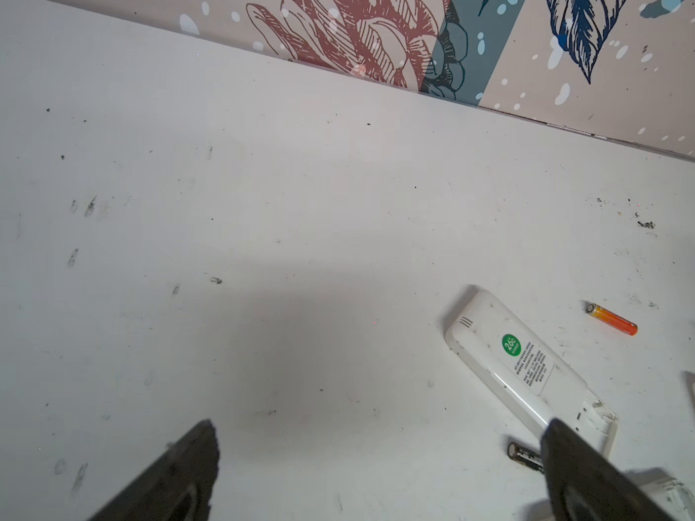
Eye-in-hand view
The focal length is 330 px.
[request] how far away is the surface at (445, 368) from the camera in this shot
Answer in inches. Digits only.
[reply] 9.2
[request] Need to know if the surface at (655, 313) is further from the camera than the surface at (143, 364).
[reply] Yep.
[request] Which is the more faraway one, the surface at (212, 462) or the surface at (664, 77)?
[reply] surface at (664, 77)
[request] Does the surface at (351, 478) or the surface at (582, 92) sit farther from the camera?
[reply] surface at (582, 92)
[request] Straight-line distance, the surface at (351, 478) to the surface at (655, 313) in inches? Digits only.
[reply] 12.6
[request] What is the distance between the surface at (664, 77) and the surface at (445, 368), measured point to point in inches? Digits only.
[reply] 19.9
